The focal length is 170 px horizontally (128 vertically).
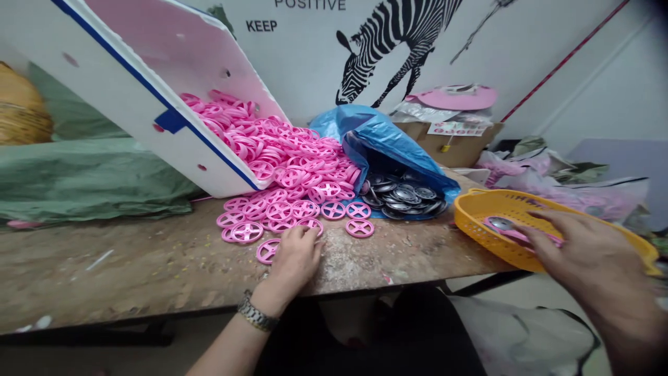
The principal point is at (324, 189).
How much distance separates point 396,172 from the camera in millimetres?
617

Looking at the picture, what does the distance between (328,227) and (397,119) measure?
1132mm

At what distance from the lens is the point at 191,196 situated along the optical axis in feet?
1.603

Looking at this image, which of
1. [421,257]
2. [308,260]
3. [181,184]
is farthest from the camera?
[181,184]

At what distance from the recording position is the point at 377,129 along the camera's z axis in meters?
0.473

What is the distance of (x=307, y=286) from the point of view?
0.919ft

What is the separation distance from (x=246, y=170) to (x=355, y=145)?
286 mm

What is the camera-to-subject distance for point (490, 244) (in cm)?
31.8

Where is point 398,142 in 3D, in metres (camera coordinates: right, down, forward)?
(0.208, -0.176, 0.465)

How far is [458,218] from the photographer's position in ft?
1.238

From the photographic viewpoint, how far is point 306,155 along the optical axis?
531 millimetres

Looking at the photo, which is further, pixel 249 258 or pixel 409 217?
pixel 409 217

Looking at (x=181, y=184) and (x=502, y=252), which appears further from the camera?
(x=181, y=184)

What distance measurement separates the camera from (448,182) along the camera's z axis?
430 millimetres

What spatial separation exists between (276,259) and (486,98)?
1.392 metres

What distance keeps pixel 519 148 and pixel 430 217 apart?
1.650 m

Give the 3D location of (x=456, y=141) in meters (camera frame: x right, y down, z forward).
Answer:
(0.769, -0.375, 0.962)

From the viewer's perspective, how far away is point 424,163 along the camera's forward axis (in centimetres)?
46.8

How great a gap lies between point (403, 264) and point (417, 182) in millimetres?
302

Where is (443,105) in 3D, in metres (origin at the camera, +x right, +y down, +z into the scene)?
(0.635, -0.599, 0.880)

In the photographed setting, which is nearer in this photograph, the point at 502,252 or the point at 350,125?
the point at 502,252

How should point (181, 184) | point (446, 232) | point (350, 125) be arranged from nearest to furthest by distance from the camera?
1. point (446, 232)
2. point (181, 184)
3. point (350, 125)

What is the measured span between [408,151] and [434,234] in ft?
0.962
